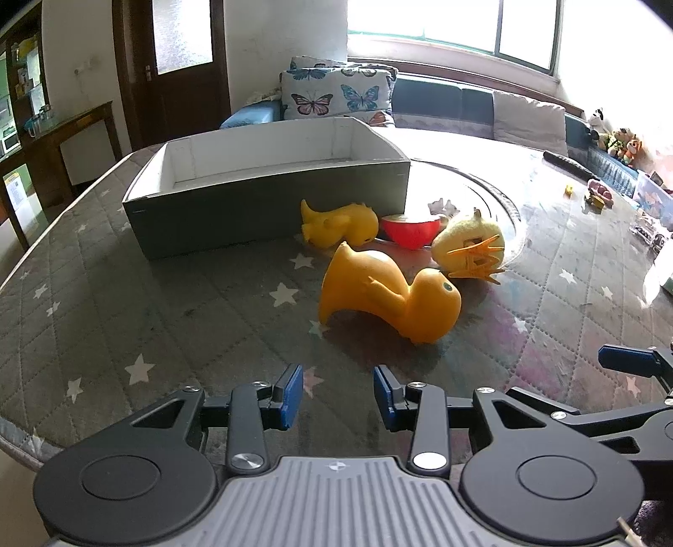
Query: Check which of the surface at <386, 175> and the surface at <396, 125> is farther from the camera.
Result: surface at <396, 125>
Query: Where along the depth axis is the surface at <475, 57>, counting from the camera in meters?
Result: 1.84
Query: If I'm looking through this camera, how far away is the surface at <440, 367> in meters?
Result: 0.20
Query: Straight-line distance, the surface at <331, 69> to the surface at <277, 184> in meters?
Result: 1.56
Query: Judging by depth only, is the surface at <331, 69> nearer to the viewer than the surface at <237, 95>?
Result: Yes.
